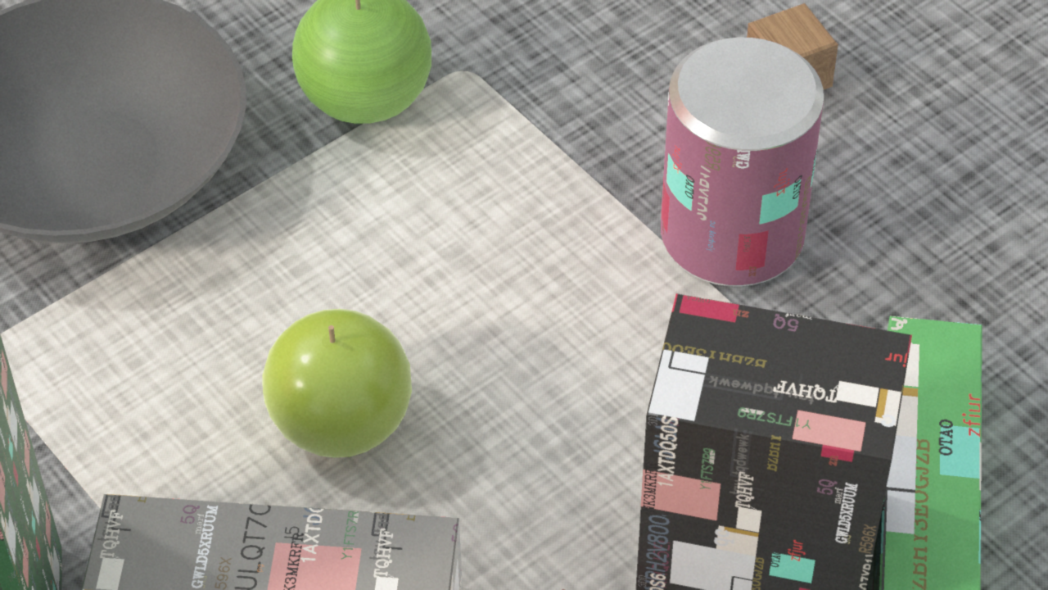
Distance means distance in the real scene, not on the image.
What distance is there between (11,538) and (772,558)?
320mm

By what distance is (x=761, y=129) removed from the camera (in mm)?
1111

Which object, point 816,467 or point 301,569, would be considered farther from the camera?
point 301,569

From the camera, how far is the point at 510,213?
1.22 m

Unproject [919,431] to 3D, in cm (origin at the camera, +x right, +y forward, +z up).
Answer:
(18.3, 109.2, -6.3)

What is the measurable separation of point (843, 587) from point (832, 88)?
1.165 feet

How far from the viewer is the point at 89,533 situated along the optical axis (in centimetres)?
110.3

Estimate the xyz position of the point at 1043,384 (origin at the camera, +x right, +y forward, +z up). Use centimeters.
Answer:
(25.4, 115.5, -4.4)

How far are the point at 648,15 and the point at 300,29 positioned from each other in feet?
0.67

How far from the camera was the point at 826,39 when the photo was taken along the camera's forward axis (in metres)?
1.25

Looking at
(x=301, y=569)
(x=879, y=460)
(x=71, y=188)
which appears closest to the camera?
(x=879, y=460)

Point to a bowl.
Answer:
[109, 115]

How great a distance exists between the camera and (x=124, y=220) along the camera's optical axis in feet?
3.81

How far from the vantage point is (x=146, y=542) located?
1.03 m

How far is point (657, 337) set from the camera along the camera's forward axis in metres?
1.17

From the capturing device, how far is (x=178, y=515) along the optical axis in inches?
40.92

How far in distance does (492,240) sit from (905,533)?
0.912ft

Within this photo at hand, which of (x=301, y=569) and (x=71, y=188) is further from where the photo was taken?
(x=71, y=188)
